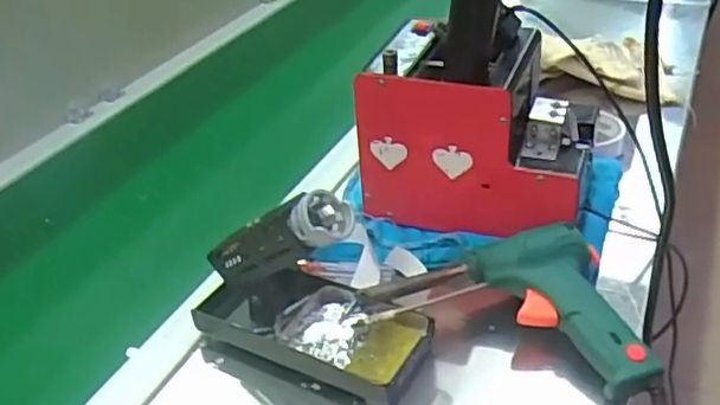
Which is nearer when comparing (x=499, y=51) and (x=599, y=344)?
(x=599, y=344)

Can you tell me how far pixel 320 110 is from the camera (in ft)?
3.60

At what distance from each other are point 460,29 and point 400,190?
14.4 cm

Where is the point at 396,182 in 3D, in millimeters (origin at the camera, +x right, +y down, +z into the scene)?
(31, -17, 600)

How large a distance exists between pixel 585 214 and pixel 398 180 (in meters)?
0.17

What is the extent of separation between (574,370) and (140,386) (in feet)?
1.03

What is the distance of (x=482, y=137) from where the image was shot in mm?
544

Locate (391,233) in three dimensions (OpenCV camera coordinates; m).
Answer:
(0.027, 0.027, 0.608)

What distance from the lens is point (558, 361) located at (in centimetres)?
50.2

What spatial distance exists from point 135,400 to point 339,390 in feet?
0.50

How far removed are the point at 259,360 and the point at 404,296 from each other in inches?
4.50

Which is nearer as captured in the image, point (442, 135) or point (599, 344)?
point (599, 344)

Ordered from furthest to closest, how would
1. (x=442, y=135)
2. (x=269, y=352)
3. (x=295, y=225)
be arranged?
1. (x=442, y=135)
2. (x=269, y=352)
3. (x=295, y=225)

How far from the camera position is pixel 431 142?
0.56 meters

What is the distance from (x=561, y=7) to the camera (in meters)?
1.31

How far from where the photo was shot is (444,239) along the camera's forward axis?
58.0 centimetres

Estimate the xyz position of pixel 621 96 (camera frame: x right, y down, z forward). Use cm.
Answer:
(30.3, -12.3, 82.3)

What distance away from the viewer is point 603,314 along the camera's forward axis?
1.589 ft

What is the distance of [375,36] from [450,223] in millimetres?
538

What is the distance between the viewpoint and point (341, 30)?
1.06 metres

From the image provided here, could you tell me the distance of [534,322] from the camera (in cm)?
49.9

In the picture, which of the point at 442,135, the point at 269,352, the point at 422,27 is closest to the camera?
the point at 269,352

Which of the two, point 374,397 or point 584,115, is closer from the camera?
point 374,397
